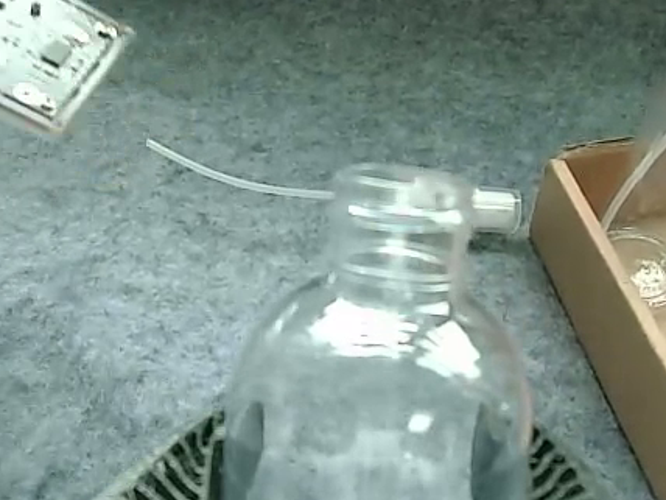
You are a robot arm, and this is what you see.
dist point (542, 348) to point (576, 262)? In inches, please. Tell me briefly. Point (542, 348) and point (576, 262) are 1.3 in apart.
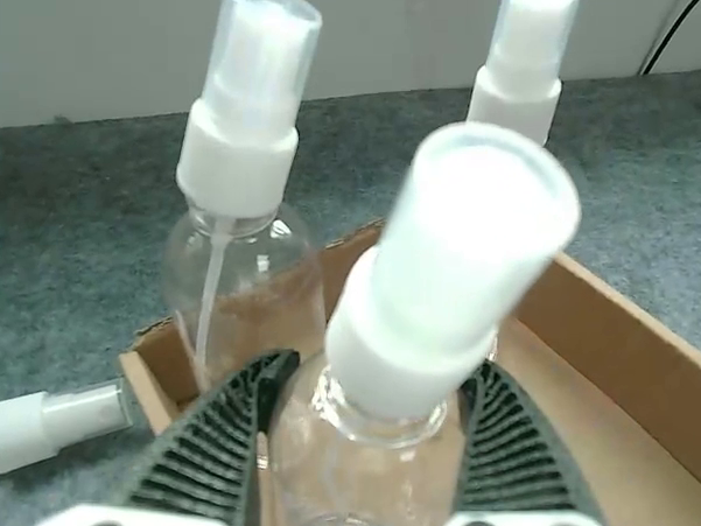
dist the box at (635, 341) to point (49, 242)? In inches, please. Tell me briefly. The box at (635, 341) and point (49, 242) are 10.3 in apart.
